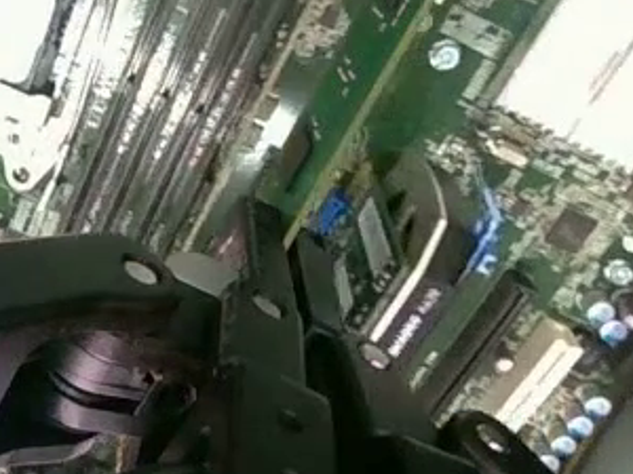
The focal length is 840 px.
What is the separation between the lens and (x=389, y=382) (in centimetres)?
12.5

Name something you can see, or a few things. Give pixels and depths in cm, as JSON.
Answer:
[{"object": "ram", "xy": [260, 5], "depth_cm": 22.3}]

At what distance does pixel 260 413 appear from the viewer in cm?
9.0

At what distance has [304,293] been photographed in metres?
0.142

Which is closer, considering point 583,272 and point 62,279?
point 62,279

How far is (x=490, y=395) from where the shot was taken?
0.277 meters

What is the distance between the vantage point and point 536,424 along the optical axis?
28.8cm

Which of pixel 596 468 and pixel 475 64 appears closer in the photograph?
pixel 475 64

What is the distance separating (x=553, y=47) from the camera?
0.736 feet

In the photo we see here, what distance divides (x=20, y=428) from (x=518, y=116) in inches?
7.08

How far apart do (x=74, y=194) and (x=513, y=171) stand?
0.419 ft

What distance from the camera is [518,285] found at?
25.9 centimetres

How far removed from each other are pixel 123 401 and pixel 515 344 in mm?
187

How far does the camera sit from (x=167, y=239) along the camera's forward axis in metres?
0.251

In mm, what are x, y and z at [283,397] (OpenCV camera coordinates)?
(-4, 19, 96)

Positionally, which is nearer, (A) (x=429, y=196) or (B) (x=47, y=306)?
(B) (x=47, y=306)

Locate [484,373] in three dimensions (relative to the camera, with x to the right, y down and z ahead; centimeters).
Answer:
(5.4, 4.5, 28.0)

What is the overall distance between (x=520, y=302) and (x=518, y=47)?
0.248ft
